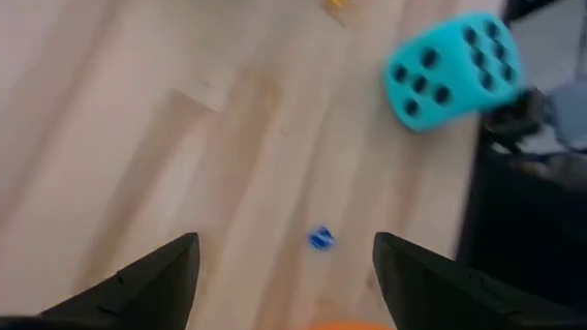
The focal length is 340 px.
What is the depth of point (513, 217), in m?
0.373
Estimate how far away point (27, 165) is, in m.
0.212
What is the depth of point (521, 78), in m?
0.283
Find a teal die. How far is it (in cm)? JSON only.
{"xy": [453, 70], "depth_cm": 26.7}
